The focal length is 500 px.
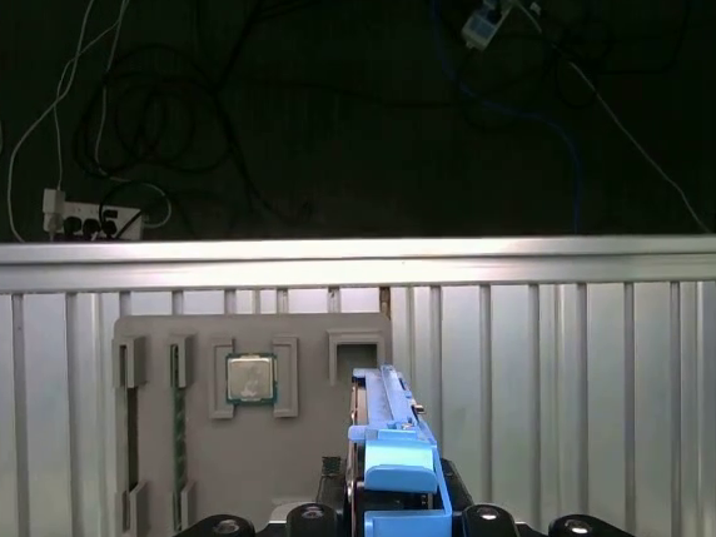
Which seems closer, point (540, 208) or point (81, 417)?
point (81, 417)

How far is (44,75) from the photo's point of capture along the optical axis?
1194 mm

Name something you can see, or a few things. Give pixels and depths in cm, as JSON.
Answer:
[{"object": "ribbed aluminium table", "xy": [588, 354], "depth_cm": 39.3}, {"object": "processor chip", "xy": [250, 378], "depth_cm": 35.9}, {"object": "disk", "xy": [397, 468], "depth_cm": 11.8}, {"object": "grey fixture plate", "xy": [299, 456], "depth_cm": 37.0}]

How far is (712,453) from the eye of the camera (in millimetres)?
396

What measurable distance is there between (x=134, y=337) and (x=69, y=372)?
0.069 metres

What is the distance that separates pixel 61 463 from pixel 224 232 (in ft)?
2.856

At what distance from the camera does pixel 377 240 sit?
38.6 centimetres

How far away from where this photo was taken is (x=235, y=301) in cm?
37.8

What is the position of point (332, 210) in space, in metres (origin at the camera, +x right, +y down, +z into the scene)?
(-0.062, -0.140, 1.216)

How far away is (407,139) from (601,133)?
1.632 ft

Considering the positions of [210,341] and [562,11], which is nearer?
[210,341]

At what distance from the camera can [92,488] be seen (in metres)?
0.371

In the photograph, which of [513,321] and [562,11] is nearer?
[513,321]

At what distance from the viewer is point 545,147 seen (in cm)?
124.9

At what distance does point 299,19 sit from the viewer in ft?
3.990

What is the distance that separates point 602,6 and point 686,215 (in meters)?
0.573

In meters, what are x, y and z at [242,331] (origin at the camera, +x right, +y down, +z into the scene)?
(-0.086, 0.047, 0.367)

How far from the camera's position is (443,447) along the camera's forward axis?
0.384 meters
